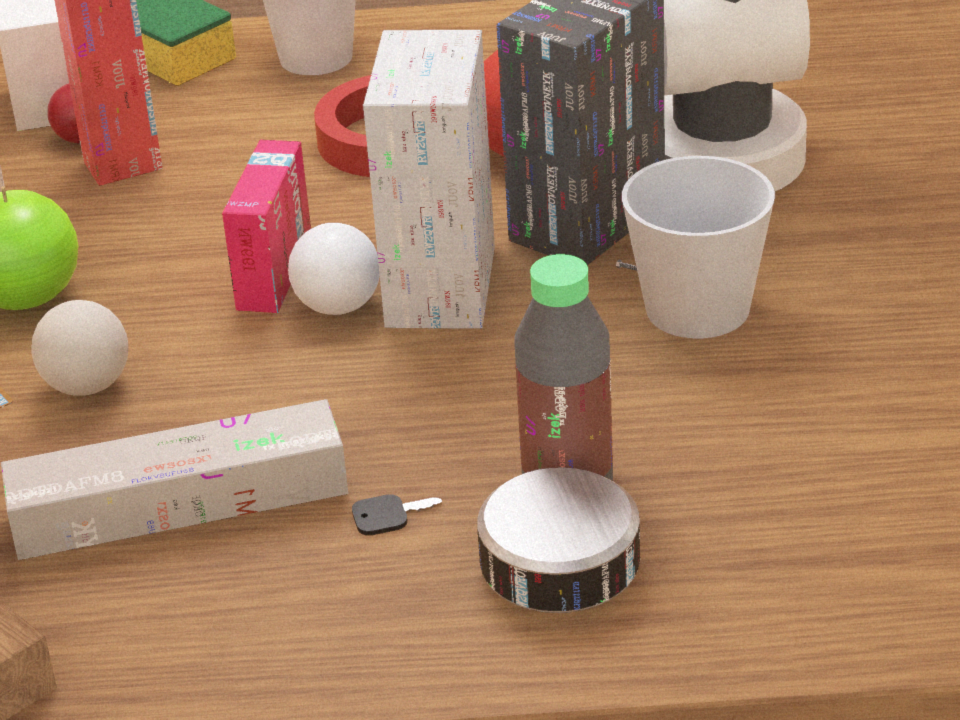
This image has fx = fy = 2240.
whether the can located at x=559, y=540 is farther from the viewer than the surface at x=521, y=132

No

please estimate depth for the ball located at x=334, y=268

1.36m

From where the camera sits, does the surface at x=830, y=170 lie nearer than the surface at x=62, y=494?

No

